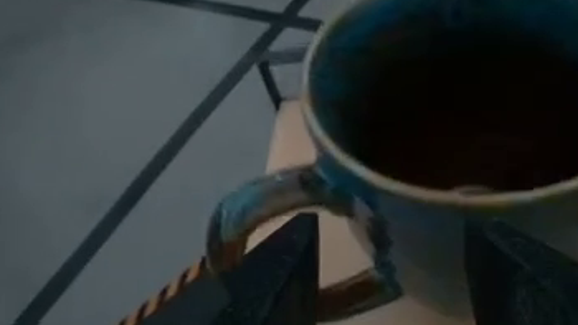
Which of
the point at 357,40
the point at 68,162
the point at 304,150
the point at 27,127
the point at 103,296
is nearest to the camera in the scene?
the point at 357,40

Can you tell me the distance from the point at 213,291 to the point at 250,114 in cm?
173.5

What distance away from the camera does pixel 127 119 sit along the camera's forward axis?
6.351 feet

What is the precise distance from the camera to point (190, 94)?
1.94 m

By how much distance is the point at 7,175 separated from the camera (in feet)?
6.24

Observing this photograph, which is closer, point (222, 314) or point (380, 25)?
point (222, 314)

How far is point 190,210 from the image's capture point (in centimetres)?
159.9

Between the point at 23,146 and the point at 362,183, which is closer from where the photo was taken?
the point at 362,183

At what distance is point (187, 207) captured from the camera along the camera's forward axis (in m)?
1.61

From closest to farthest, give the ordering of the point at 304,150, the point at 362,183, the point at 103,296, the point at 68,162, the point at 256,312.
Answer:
the point at 256,312
the point at 362,183
the point at 304,150
the point at 103,296
the point at 68,162

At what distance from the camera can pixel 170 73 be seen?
6.714 ft

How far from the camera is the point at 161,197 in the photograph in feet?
5.45

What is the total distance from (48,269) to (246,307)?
1.68 m

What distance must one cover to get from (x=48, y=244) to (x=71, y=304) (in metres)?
0.24

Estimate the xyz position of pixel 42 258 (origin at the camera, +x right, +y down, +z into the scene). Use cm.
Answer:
(-69.9, 27.3, 162.4)

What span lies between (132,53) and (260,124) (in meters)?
0.76

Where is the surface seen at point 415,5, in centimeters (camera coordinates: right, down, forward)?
(4.3, -5.4, 17.8)

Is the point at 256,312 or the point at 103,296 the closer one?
the point at 256,312

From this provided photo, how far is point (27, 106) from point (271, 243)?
7.455 ft

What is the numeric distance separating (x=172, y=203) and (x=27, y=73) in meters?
1.07

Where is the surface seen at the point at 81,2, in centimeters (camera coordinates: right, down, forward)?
(-94.6, -74.2, 256.8)

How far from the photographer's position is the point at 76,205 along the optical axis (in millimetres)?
1728

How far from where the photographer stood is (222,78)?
1.95m
